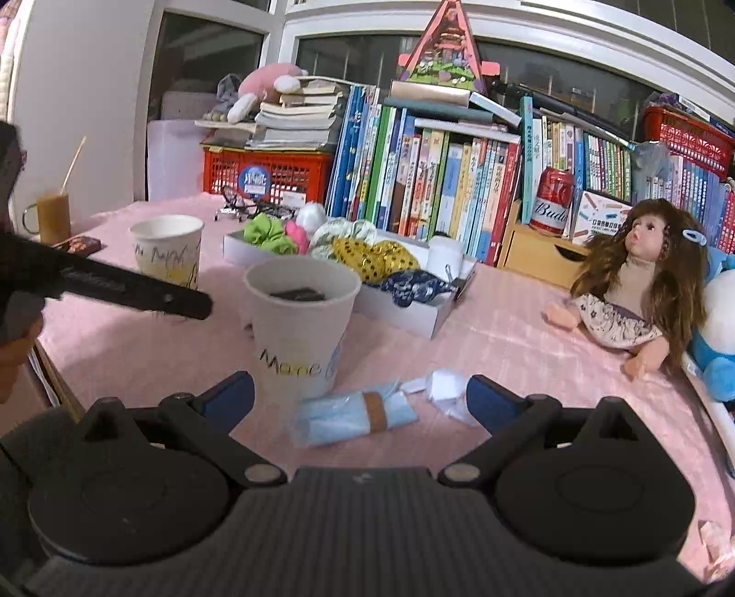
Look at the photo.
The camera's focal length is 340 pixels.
point x=237, y=238 distance from lens = 0.445 m
estimated depth of point x=605, y=215 = 0.473 m
Distance (point x=437, y=339, point x=615, y=293) = 0.275 m
3D distance between point x=244, y=56 and point x=250, y=242 = 0.737 m
point x=437, y=339 camera depth = 0.339 m
less depth (point x=571, y=242 vs point x=250, y=242) = point x=250, y=242
